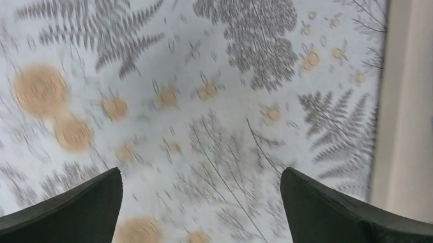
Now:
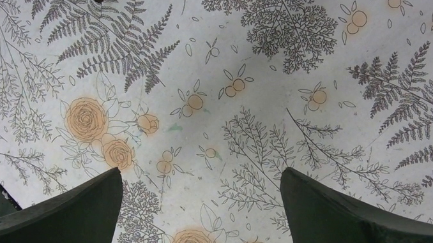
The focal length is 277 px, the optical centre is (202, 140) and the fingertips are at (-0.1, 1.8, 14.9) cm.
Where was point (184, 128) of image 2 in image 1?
[152, 120]
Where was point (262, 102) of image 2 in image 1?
[228, 109]
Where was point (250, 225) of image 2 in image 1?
[197, 218]
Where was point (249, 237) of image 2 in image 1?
[194, 229]
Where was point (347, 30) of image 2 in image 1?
[303, 66]
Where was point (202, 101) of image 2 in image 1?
[174, 98]
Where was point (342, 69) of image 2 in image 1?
[294, 95]
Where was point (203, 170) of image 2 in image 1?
[163, 163]
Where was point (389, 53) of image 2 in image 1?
[327, 91]
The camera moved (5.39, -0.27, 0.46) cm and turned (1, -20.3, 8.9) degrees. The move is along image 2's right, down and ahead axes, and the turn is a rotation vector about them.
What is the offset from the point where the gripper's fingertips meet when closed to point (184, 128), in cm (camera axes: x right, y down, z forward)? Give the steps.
In image 1: (152, 120)
Lens distortion: small
With the camera's turn undone = (152, 120) rotated by (-1, 20.3, -8.9) degrees = (249, 125)
Shift in x = 249 − 184 = 65 px
Pixels from centre = 249 − 202 = 47 px
Depth = (focal length × move right − pixels from centre × move ahead) / shift = (277 × 5.39 − 47 × 0.46) / 65 = (1493.03 − 21.62) / 65 = 1471.41 / 65 = 22.6 cm
Right of the camera = (x − centre x) × depth / focal length = (184 − 202) × 22.6 / 277 = -1.5 cm
Down from the camera = (y − centre y) × depth / focal length = (128 − 140) × 22.6 / 277 = -1.0 cm
From the fingertips = (right, down, depth) − fingertips = (-1.5, -1.0, 22.6) − (-0.1, 1.8, 14.9) = (-1.4, -2.8, 7.7) cm
If I closed now, would that point be between the fingertips? no
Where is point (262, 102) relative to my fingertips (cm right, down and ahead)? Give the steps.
In image 1: (228, 109)
Lens distortion: small
With the camera's turn undone = (228, 109) rotated by (-1, 20.3, -8.9) degrees = (329, 99)
Shift in x = 329 − 262 = 67 px
Pixels from centre = 329 − 202 = 127 px
Depth = (focal length × move right − pixels from centre × move ahead) / shift = (277 × 5.39 − 127 × 0.46) / 67 = (1493.03 − 58.42) / 67 = 1434.61 / 67 = 21.4 cm
Right of the camera = (x − centre x) × depth / focal length = (262 − 202) × 21.4 / 277 = 4.6 cm
Down from the camera = (y − centre y) × depth / focal length = (102 − 140) × 21.4 / 277 = -2.9 cm
From the fingertips = (right, down, depth) − fingertips = (4.6, -2.9, 21.4) − (-0.1, 1.8, 14.9) = (4.7, -4.7, 6.5) cm
If I closed now, would that point be between the fingertips? no
